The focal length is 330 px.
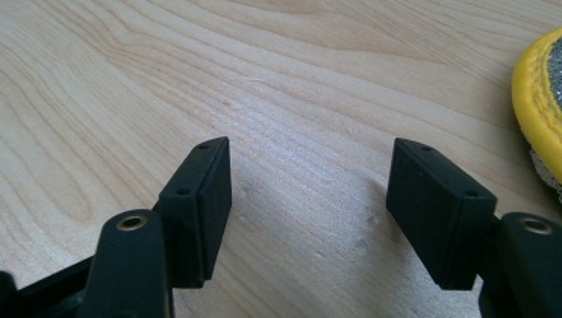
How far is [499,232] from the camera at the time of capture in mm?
64

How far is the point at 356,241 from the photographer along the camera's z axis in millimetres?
101

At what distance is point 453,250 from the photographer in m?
0.07

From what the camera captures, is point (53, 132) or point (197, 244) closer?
point (197, 244)

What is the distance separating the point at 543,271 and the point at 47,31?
0.19m

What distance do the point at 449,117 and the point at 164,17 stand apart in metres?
0.13

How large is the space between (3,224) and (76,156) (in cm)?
2.9

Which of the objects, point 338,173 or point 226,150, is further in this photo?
point 338,173

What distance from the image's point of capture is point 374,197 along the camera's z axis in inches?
4.25

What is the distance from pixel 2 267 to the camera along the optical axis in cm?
9.9

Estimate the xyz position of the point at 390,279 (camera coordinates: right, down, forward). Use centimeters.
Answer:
(3.2, 3.5, 9.6)

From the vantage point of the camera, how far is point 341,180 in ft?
0.36

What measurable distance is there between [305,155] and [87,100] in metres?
0.09

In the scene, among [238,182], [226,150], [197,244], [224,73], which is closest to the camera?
[197,244]

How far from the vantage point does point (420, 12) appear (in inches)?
6.01

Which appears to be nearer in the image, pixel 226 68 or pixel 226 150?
pixel 226 150

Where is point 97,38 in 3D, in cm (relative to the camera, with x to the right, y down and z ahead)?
(-8.2, -5.4, 14.6)

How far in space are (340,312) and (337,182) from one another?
4.0cm

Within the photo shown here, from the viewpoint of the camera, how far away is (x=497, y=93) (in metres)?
0.13

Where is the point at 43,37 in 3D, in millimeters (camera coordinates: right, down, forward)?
(-108, -55, 147)

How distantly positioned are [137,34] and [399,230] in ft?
0.45

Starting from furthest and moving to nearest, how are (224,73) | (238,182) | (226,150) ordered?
1. (224,73)
2. (238,182)
3. (226,150)

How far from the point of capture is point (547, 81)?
0.10 metres
